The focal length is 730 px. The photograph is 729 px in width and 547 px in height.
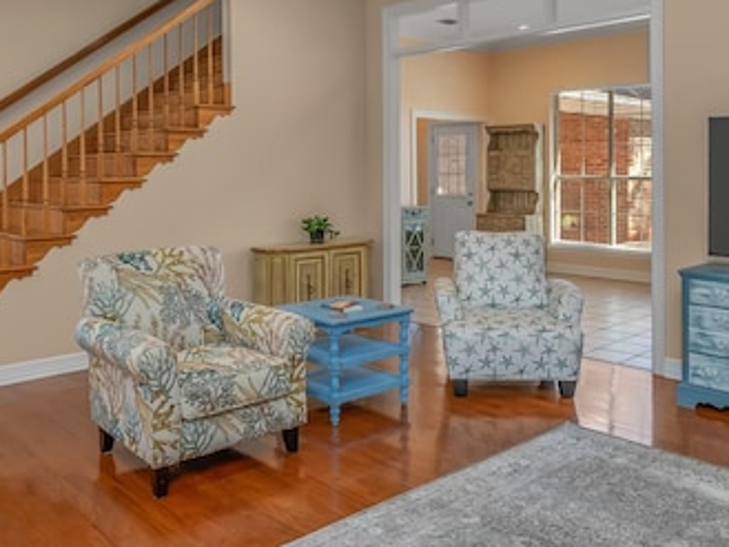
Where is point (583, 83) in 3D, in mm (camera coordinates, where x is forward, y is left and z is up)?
(9153, -2825, 2467)

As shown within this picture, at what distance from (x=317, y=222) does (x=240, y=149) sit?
0.94m

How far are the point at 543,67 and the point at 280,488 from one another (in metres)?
7.84

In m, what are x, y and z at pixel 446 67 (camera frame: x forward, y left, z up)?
(9.67, -1.12, 2.82)

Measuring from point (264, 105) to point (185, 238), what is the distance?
134 cm

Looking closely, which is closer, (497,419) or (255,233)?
(497,419)

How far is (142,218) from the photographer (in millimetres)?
5415

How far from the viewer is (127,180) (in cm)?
528

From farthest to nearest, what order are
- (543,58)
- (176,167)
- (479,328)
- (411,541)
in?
(543,58)
(176,167)
(479,328)
(411,541)

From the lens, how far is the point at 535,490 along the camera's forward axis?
321 cm

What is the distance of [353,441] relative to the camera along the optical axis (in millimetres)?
3807

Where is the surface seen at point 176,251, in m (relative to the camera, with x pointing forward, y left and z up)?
(3.90, 1.01, 0.13)

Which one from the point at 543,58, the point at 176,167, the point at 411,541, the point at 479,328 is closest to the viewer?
the point at 411,541

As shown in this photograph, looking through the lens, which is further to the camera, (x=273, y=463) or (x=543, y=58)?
(x=543, y=58)

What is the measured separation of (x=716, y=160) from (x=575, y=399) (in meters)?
1.67

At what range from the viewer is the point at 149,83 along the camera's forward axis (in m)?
6.15

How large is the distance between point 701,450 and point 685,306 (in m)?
0.94

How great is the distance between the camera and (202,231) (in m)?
5.78

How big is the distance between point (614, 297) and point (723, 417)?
12.7 feet

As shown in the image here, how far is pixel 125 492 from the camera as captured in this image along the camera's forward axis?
3.25m

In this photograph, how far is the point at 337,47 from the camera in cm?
653

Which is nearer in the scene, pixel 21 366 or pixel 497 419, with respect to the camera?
pixel 497 419

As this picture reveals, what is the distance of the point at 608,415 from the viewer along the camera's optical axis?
4184 mm
